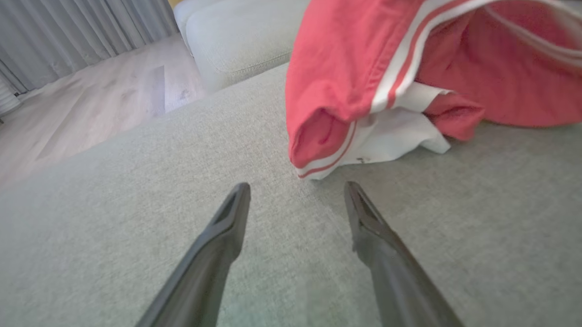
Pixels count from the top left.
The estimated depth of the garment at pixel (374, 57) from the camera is 11.7 cm.
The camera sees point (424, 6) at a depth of 11.4 cm.
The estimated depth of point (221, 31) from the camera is 71.3 cm.
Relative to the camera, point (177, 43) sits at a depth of 253.4 cm.
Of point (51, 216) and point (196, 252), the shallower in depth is point (196, 252).
